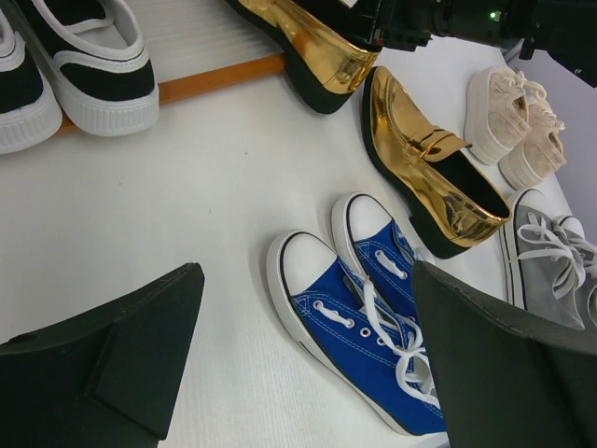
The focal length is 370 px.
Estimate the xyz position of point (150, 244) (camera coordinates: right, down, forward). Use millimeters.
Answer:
(-139, 18, 331)

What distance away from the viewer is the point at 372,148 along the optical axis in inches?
19.70

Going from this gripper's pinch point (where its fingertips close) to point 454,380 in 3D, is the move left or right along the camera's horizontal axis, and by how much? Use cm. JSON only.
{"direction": "right", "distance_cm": 4.3}

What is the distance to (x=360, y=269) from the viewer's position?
396mm

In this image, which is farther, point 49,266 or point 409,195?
point 409,195

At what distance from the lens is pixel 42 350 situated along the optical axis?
63 millimetres

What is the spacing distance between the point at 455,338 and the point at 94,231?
0.307 meters

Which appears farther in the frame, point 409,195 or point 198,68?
point 409,195

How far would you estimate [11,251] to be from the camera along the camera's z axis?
0.920ft

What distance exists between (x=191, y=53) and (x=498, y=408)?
44.9cm

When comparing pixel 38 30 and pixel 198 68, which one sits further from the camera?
pixel 198 68

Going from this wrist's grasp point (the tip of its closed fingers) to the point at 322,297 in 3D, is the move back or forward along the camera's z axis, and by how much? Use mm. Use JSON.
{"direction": "forward", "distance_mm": 192}

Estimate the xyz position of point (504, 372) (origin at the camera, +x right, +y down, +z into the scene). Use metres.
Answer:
(0.044, 0.032, 0.078)

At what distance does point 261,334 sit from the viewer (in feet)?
1.140

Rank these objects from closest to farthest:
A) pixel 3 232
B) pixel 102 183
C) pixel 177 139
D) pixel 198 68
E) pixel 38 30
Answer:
pixel 38 30, pixel 3 232, pixel 102 183, pixel 177 139, pixel 198 68

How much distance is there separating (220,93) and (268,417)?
347 millimetres

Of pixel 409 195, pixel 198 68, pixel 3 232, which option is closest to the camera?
pixel 3 232

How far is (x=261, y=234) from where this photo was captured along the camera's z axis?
0.385 metres

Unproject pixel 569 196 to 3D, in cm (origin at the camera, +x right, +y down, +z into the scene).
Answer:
(58.3, -6.1, 78.8)

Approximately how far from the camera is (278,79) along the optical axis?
1.565ft

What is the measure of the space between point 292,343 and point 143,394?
0.272m

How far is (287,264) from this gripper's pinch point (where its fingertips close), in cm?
19.6

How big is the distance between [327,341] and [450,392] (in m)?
0.234

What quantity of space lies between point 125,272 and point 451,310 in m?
0.285

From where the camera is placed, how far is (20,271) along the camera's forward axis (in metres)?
0.278

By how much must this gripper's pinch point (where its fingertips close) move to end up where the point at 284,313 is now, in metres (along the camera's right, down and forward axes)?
(-0.018, 0.064, 0.193)

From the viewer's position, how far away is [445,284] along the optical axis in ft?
0.373
